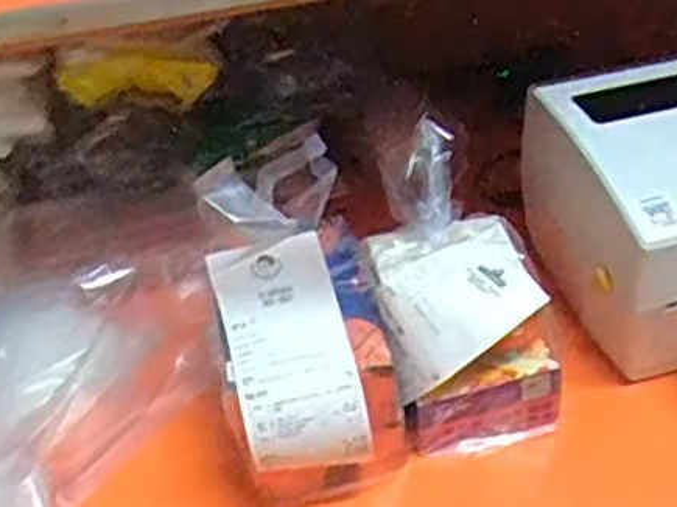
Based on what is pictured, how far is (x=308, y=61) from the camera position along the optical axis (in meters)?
0.875

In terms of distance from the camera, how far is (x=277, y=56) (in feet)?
2.872

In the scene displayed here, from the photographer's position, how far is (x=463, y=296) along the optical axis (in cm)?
66.5

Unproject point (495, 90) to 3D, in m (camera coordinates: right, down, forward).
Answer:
(0.144, -0.149, 0.865)

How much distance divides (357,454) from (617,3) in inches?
15.46

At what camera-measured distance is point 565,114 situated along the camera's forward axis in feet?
2.491

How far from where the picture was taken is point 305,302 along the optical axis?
0.651 m

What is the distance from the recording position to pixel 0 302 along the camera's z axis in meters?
0.818

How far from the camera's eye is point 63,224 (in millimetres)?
897

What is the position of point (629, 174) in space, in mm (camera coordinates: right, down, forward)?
(206, -56, 668)

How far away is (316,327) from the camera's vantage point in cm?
64.5

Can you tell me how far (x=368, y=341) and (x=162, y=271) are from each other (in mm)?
252

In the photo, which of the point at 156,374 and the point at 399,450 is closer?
the point at 399,450

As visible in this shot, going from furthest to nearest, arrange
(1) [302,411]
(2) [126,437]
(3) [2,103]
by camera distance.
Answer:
(3) [2,103]
(2) [126,437]
(1) [302,411]

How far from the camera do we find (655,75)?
777 mm

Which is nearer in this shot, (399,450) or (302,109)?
(399,450)

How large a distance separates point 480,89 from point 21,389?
0.476 m

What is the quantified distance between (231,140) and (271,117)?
0.153 feet

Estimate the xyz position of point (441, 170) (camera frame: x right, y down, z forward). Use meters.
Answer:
(0.081, -0.066, 0.748)

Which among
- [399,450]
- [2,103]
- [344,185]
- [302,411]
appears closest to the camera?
[302,411]

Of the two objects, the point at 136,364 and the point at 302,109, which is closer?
the point at 136,364

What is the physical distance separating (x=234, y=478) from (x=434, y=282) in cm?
20.4

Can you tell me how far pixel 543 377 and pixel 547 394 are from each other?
0.016 meters
